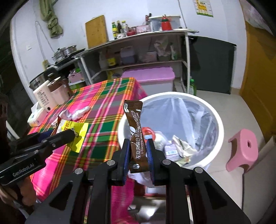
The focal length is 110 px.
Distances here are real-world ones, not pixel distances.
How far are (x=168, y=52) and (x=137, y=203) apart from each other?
1.32 m

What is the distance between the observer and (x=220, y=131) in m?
0.17

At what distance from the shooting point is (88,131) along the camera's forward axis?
267mm

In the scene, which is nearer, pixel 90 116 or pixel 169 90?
pixel 90 116

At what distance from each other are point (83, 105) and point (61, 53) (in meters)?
1.20

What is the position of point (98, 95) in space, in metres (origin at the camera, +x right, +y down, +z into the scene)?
(-0.159, -0.084, 0.411)

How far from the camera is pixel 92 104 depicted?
14.67 inches

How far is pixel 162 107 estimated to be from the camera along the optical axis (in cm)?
32.2

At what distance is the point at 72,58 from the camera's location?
885mm

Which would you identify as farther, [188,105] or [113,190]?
[188,105]

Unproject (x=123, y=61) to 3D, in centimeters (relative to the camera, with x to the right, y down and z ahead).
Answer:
(-15.6, -63.3, 111.5)

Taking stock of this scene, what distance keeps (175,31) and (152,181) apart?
892 mm

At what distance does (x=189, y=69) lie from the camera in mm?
769

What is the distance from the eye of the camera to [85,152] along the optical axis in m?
0.21

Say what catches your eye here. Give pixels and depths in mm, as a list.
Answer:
- round white lined bin (219, 124): 182 mm
- brown coffee sachet (135, 134): 116 mm

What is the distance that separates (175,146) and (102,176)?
0.27 m

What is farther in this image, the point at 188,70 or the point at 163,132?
the point at 188,70

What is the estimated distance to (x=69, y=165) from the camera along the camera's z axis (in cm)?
19.4
